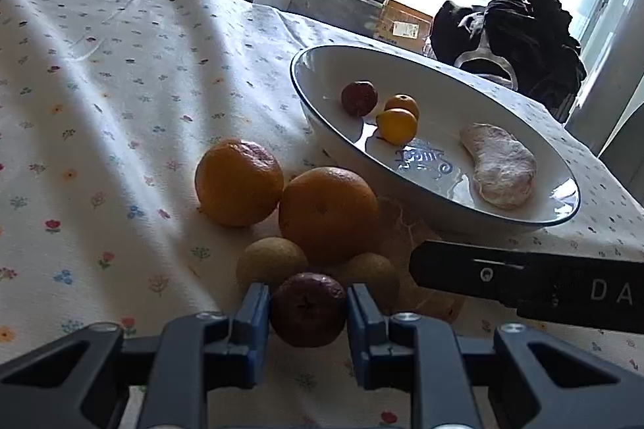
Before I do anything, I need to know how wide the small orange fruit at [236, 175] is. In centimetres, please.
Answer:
roughly 3.8 cm
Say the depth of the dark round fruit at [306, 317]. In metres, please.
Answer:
roughly 0.132 m
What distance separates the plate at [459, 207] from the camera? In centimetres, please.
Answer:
roughly 22.1 cm
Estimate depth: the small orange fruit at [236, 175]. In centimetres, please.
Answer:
roughly 20.4 cm
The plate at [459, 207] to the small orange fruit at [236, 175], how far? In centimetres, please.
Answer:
roughly 10.3 cm
